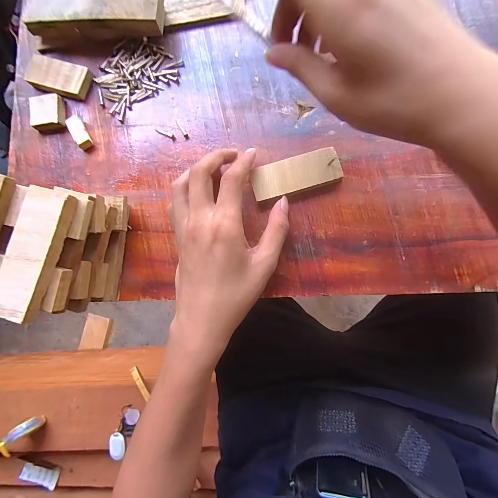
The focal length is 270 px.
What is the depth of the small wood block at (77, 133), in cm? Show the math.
Endpoints: (70, 116), (88, 150)
True span ~ 4.1 cm
Span in pixels = sqrt((88 - 70)**2 + (150 - 116)**2) = 38 px
Depth = focal length * true span / span in pixels = 270 * 4.1 / 38 = 29.1 cm
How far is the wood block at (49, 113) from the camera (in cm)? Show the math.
Endpoints: (47, 93), (47, 133)
True span ~ 4.3 cm
Span in pixels = 133 - 93 = 40 px
Depth = focal length * true span / span in pixels = 270 * 4.3 / 40 = 29.0 cm
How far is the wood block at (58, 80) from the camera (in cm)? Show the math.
Endpoints: (26, 67), (90, 86)
True span ~ 7.4 cm
Span in pixels = sqrt((90 - 26)**2 + (86 - 67)**2) = 67 px
Depth = focal length * true span / span in pixels = 270 * 7.4 / 67 = 29.8 cm
